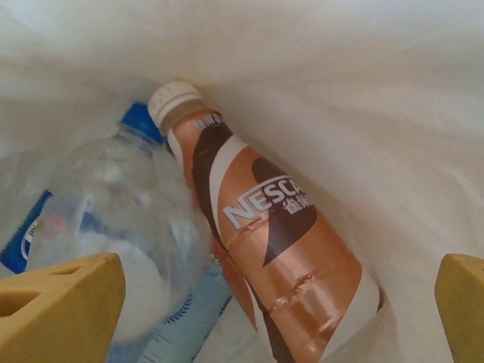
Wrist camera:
> Do you see a blue label anywhere? Answer yes or no.
Yes.
> Where in the image can you see the brown coffee bottle? If it isn't there, say "missing".
x=280, y=243
